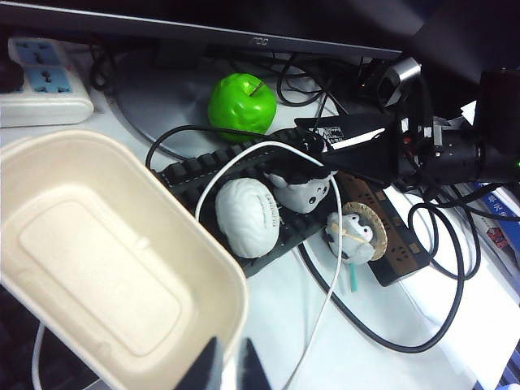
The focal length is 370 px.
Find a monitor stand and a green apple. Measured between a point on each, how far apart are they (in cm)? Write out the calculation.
Monitor stand: pixel (158, 99), depth ≈ 44.4 cm
Green apple: pixel (242, 103), depth ≈ 41.7 cm
Difference across the image ≈ 10.4 cm
Depth difference = 44.4 − 41.7 = 2.7 cm
Distance = √(difference across the image² + depth difference²) = √(10.4² + 2.7²) = 10.7 cm
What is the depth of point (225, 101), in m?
0.420
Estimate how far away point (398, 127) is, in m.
0.370
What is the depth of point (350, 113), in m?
0.684
